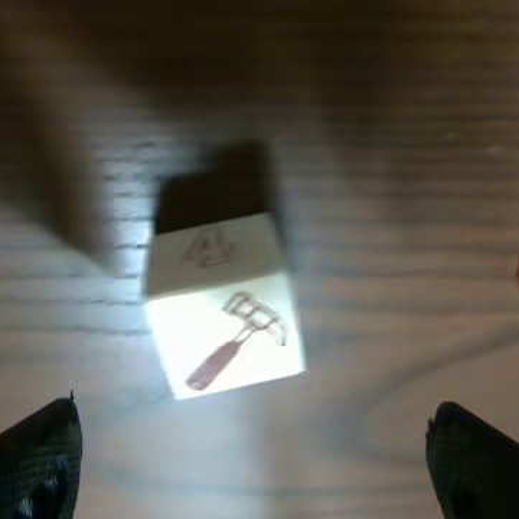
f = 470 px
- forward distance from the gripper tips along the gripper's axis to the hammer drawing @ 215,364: 1 cm
